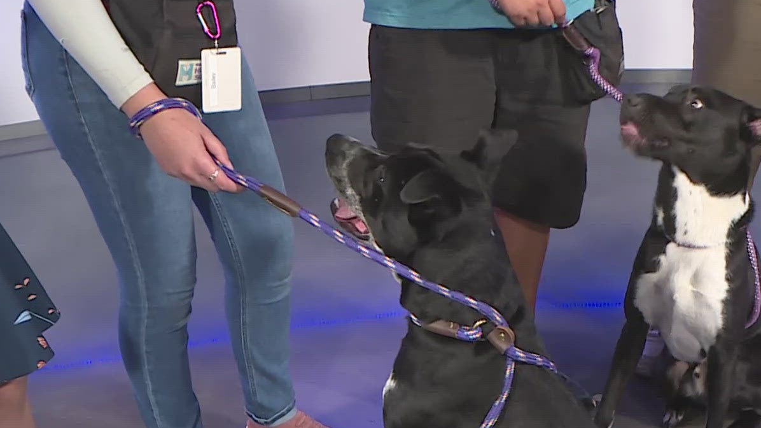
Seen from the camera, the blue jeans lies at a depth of 1.53 m.
